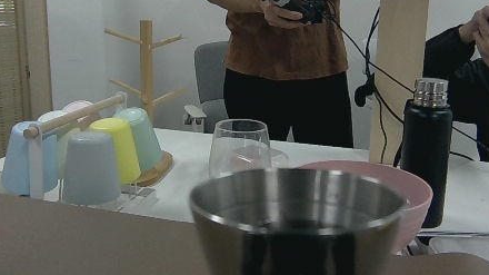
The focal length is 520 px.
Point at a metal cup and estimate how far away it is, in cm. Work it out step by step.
Position in the image: (296, 242)
Endpoints: (209, 267), (381, 267)
Size in the image = 381 - 209 = 172 px
Physical size: about 4.4 cm
Depth = focal length * physical size / size in the image = 520 * 4.4 / 172 = 13.3 cm
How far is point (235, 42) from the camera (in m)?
1.55
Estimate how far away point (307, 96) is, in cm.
153.2
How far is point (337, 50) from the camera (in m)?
1.54
